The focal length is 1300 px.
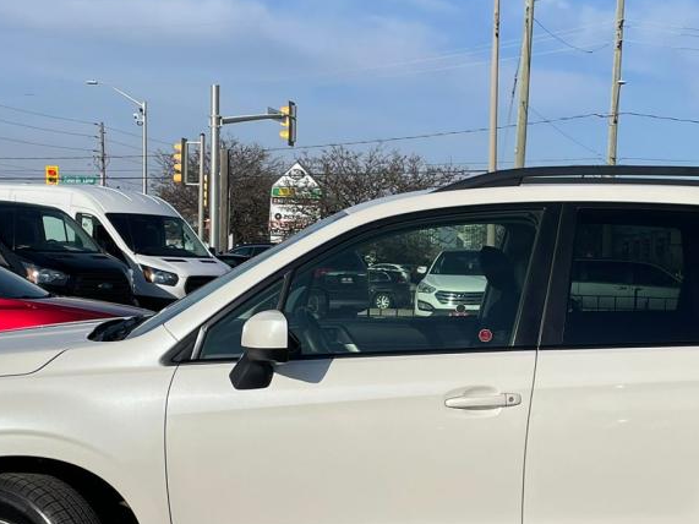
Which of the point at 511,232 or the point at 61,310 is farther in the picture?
the point at 61,310

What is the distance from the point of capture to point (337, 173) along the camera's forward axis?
184ft

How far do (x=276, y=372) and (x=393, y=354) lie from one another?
0.42 metres

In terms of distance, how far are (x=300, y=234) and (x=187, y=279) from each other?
1738cm

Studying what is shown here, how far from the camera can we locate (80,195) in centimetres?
2244

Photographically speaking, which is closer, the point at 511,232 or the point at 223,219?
the point at 511,232

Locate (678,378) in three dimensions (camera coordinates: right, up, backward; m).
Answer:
(1.15, -0.41, -4.46)

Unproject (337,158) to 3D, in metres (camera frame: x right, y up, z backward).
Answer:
(-0.50, 4.50, -57.46)

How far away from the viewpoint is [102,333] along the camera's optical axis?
5.21m

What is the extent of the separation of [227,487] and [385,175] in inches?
1981

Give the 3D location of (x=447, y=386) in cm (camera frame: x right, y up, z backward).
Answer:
(34, -43, -449)

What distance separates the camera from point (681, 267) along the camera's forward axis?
4.68 m

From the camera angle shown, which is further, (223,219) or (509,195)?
(223,219)

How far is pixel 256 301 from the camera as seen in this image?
473 cm

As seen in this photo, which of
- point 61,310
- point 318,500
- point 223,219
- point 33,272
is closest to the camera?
point 318,500

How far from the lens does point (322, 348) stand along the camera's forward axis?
4.70 m

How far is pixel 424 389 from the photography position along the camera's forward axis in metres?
4.50

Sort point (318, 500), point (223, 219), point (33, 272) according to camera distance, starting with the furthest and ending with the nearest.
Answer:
point (223, 219) → point (33, 272) → point (318, 500)

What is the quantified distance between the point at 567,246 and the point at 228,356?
4.22 ft

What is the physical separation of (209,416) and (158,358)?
30cm

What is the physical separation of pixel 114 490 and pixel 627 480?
1825mm

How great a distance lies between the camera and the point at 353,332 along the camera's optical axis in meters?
4.69

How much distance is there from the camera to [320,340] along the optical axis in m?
4.71
